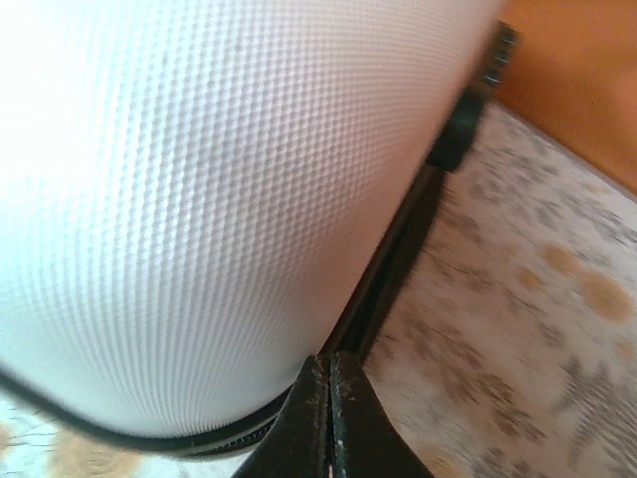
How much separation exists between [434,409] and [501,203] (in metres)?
0.187

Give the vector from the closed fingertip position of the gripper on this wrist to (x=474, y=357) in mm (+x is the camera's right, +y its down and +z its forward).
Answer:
(96, 41, 150)

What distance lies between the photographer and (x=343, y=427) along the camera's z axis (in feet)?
0.196

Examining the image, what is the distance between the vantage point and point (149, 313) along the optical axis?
6.4 cm

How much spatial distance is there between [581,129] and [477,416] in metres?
0.326

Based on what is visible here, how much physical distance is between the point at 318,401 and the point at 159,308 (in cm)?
3.2

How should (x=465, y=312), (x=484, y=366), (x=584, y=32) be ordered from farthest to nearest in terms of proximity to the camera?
(x=584, y=32) > (x=465, y=312) > (x=484, y=366)

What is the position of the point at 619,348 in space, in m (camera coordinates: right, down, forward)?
(0.204, 0.072, 0.261)

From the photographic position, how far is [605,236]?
1.046 ft

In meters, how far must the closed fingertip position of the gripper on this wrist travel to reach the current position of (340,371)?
0.018

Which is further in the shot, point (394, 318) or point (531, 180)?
point (531, 180)

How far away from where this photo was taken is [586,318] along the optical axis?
0.272 m

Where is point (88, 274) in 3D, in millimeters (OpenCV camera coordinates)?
(-35, 5, 57)

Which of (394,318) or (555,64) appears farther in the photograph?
(555,64)

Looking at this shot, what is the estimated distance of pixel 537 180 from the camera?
0.349 metres

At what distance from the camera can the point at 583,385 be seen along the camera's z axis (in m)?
0.243

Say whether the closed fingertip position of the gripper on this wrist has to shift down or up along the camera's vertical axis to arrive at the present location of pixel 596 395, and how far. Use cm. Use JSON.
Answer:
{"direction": "down", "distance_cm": 6.4}

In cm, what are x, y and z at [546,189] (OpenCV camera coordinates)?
(20.2, -4.7, 34.3)

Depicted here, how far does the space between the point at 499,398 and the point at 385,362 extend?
7.1 cm

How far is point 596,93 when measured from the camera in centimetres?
36.8

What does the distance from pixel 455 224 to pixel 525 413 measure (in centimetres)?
14.1

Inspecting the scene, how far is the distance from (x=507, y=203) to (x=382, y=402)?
20.4 centimetres

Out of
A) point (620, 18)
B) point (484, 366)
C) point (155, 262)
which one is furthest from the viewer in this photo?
point (620, 18)

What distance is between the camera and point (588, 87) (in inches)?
14.59

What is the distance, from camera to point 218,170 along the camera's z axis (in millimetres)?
56

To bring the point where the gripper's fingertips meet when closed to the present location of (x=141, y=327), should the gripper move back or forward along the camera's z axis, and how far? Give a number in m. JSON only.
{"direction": "back", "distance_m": 0.031}

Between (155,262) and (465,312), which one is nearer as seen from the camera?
(155,262)
